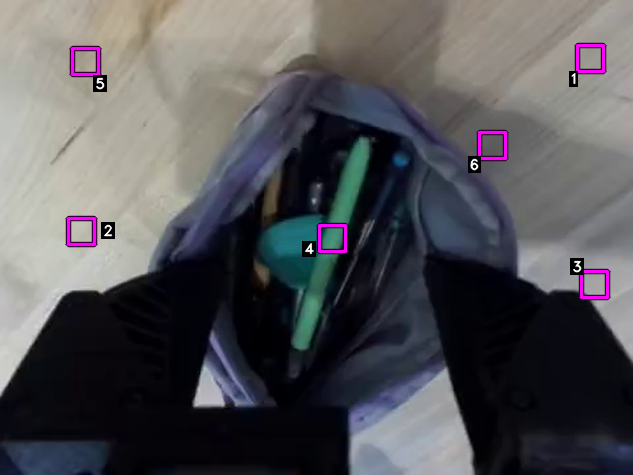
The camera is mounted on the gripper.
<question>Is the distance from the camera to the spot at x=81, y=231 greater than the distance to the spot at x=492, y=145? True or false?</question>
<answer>True</answer>
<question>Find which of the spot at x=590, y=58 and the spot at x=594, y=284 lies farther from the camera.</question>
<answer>The spot at x=594, y=284</answer>
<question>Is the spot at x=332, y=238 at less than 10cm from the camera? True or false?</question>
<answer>False</answer>
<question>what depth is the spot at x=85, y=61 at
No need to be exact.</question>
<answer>24cm</answer>
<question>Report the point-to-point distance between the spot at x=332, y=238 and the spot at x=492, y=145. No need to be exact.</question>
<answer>10cm</answer>
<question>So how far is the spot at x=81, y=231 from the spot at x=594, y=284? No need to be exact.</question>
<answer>30cm</answer>
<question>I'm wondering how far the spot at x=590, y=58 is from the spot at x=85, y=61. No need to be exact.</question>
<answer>24cm</answer>
